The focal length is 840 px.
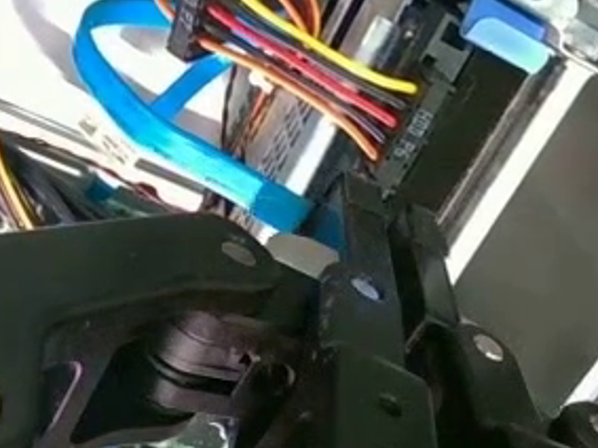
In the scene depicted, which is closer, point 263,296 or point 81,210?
point 263,296

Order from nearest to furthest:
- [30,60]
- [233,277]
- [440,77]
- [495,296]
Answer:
[233,277] < [440,77] < [495,296] < [30,60]

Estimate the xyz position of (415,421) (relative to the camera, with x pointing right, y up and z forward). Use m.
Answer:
(0.013, -0.022, 0.091)

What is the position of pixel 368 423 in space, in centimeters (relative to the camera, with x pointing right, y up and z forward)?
(0.7, -2.1, 8.7)

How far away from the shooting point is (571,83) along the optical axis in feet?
0.561

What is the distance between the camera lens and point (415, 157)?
17.5 cm

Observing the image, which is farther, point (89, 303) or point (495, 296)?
point (495, 296)

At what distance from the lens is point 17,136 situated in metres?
0.271

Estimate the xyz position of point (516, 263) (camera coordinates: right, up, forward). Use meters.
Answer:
(0.075, -0.014, 0.286)

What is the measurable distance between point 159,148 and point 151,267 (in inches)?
2.88

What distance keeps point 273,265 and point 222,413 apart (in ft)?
0.074

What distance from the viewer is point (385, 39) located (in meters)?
0.172

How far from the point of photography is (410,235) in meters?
0.155

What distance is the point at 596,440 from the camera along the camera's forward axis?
0.382 feet

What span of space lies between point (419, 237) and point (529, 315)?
12.1 cm

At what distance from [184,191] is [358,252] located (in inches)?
6.12

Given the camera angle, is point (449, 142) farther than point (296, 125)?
No

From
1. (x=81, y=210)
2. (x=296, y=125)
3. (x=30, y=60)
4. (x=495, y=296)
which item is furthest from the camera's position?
(x=30, y=60)

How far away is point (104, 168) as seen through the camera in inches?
10.88

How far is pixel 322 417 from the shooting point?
0.088m

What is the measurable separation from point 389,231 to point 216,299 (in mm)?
57

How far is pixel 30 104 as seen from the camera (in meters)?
0.324

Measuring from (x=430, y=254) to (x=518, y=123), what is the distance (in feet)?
0.143
